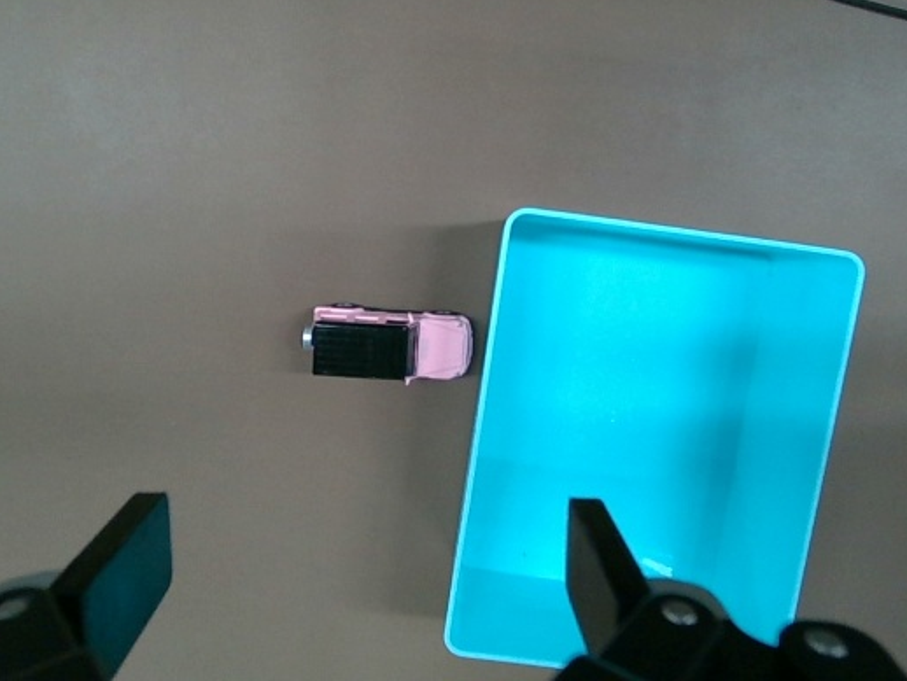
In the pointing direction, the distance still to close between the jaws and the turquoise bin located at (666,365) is 38.3cm.
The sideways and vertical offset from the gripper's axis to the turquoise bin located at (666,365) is 21.7cm to the right and 6.9cm down.
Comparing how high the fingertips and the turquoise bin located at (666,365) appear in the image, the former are lower.
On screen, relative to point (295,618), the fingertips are higher.
